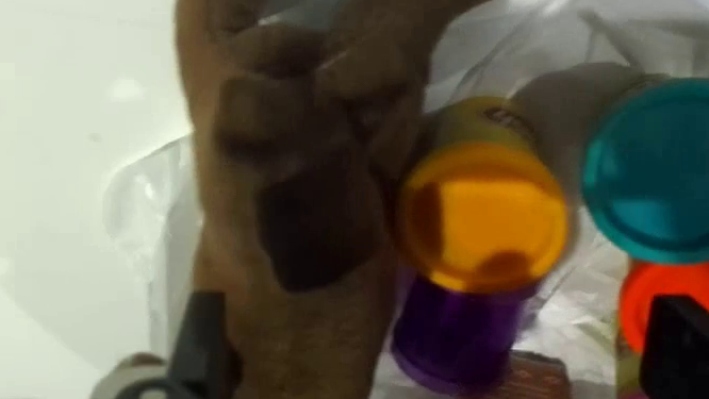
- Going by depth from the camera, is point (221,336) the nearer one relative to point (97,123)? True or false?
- true
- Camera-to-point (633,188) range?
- 223 millimeters
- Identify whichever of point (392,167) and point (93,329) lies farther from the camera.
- point (93,329)
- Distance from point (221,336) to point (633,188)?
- 135 millimeters
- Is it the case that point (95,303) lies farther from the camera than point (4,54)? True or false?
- true
